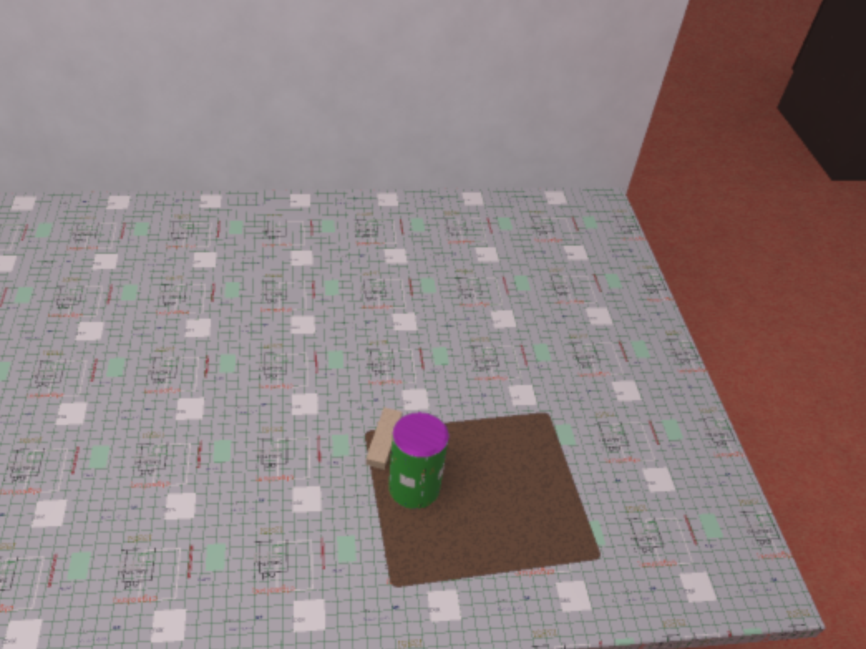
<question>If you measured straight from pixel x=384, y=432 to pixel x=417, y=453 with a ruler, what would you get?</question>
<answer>0.155m</answer>
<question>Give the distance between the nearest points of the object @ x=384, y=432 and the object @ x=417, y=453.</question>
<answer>0.014m</answer>
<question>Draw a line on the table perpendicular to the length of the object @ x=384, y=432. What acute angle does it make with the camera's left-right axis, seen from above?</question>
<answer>8 deg</answer>
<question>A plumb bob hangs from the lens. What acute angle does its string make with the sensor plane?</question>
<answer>45 deg</answer>
